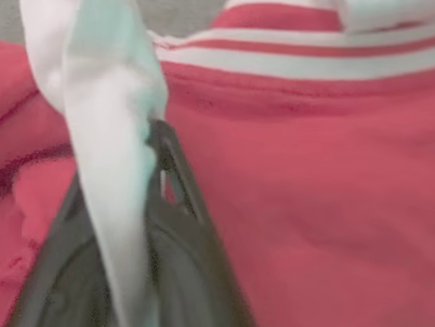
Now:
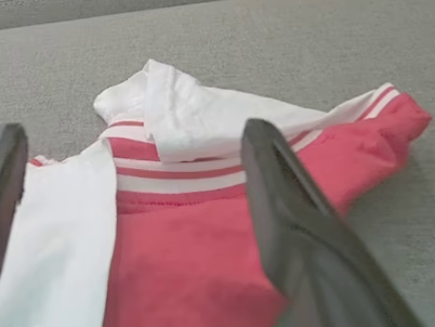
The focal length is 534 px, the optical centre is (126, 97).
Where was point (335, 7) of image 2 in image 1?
out of view
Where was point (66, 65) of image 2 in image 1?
out of view
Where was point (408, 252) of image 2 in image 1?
out of view
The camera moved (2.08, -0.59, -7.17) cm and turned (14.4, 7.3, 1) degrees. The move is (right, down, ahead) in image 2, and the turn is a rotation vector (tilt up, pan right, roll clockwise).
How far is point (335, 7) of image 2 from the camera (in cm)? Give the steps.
In image 1: out of view, so can't triangulate
Depth by eye ≈ 38.9 cm
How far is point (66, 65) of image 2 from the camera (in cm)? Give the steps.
In image 1: out of view, so can't triangulate
Depth by eye ≈ 37.2 cm
